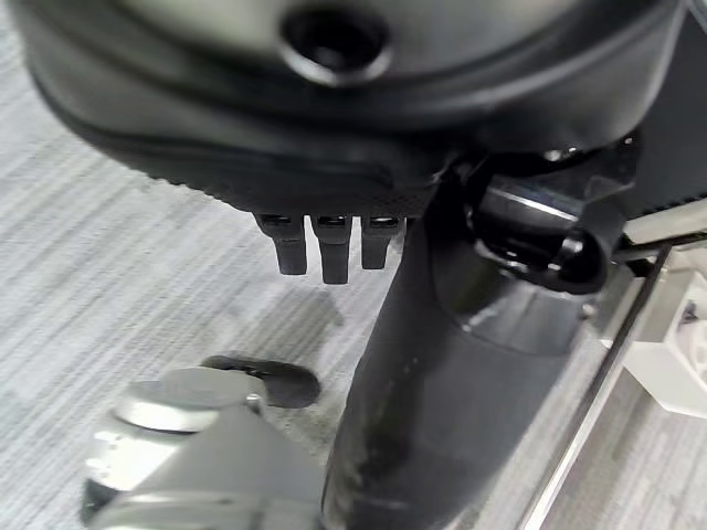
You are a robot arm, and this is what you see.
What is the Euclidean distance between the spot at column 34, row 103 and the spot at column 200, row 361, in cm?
approximately 50.8 centimeters
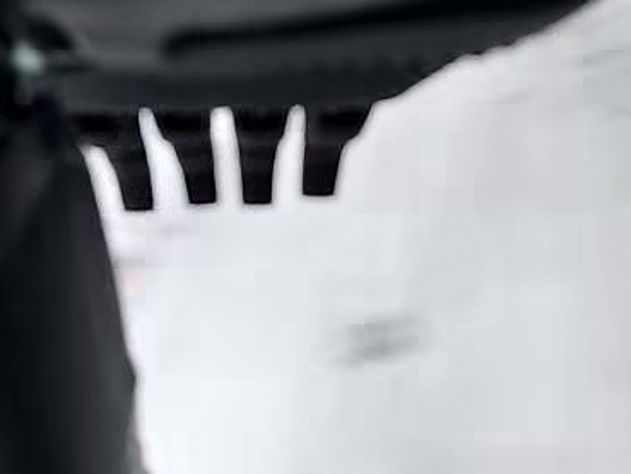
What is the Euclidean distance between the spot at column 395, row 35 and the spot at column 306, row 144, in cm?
approximately 2.9 centimeters
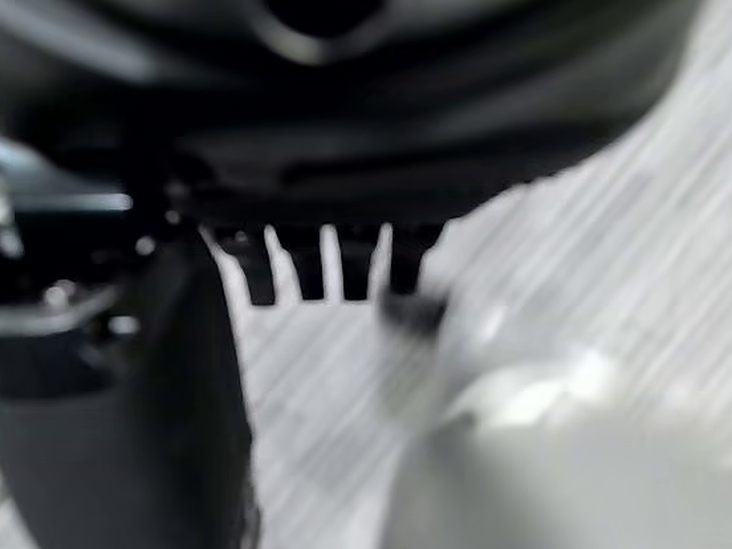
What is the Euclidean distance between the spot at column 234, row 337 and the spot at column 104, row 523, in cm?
approximately 4.8 centimeters
